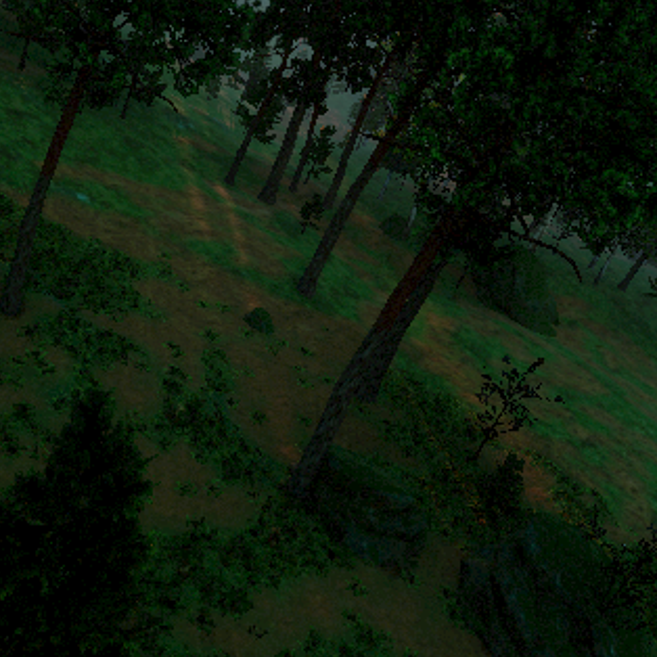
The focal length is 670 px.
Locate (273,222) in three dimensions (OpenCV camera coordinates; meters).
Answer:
(-4.51, -8.43, 51.33)

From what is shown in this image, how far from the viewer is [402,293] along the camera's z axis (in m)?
24.4

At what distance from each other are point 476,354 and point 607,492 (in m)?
12.1

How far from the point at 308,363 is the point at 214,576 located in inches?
618

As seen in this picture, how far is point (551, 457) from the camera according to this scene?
39050 mm

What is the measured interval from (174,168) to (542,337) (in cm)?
3261

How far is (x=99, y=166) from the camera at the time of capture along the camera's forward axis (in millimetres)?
42425

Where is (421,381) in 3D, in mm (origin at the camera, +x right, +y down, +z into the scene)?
(5170, 2811, 40415)

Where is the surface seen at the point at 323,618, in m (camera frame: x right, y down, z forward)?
(-0.34, 9.02, 22.84)

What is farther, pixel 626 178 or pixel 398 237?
pixel 398 237

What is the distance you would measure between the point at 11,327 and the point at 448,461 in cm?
2109

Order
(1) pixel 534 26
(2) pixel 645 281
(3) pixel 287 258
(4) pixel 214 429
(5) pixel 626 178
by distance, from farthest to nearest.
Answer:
1. (2) pixel 645 281
2. (3) pixel 287 258
3. (4) pixel 214 429
4. (1) pixel 534 26
5. (5) pixel 626 178

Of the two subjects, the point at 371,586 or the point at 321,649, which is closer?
the point at 321,649

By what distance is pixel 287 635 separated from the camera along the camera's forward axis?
2165 centimetres

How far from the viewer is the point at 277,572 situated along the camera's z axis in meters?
23.4

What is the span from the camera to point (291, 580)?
23.4 m

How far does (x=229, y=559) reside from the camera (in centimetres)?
2286

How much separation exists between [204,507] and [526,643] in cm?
1174

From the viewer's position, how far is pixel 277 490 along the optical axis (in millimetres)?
27091

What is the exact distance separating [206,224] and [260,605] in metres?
27.4

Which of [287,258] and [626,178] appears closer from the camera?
[626,178]

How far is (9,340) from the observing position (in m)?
25.4

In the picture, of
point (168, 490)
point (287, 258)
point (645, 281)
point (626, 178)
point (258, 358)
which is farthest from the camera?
point (645, 281)
